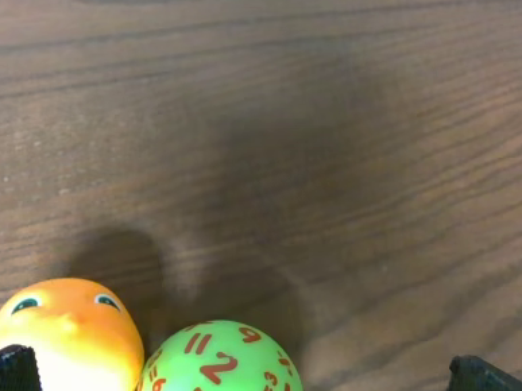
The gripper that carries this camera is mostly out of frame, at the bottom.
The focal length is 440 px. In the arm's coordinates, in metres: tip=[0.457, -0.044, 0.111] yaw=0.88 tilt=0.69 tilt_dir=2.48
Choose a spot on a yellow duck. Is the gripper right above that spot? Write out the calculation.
Yellow duck: pixel (65, 317)
Going straight down, the gripper lands at: (244, 370)
Error right in the image ≈ -0.064 m
Error up in the image ≈ 0.017 m
Image right, in the arm's axes = (cos(yaw), sin(yaw)) = (cos(0.88), sin(0.88)) = (0.637, 0.771)
Image up, in the arm's axes = (-sin(yaw), cos(yaw)) = (-0.771, 0.637)
Move = error right × image right + error up × image up = -0.064 × (0.637, 0.771) + 0.017 × (-0.771, 0.637) = (-0.054, -0.039) m
Goal = tip + move = (0.457, -0.044) + (-0.054, -0.039) = (0.403, -0.083) m
Distance to move = √((-0.054)² + (-0.039)²) = 0.067 m
Lined up (within 0.02 m)? 0.067 ≥ 0.02, so no
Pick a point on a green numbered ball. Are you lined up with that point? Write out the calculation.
Green numbered ball: pixel (219, 390)
Going straight down, the gripper lands at: (244, 370)
Error right in the image ≈ -0.008 m
Error up in the image ≈ -0.006 m
Image right, in the arm's axes = (cos(yaw), sin(yaw)) = (cos(0.88), sin(0.88)) = (0.637, 0.771)
Image up, in the arm's axes = (-sin(yaw), cos(yaw)) = (-0.771, 0.637)
Move = error right × image right + error up × image up = -0.008 × (0.637, 0.771) + (-0.006) × (-0.771, 0.637) = (0.000, -0.010) m
Goal = tip + move = (0.457, -0.044) + (0.000, -0.010) = (0.457, -0.054) m
Distance to move = √(0.000² + (-0.010)²) = 0.010 m
Lined up (within 0.02 m)? 0.010 < 0.02, so yes
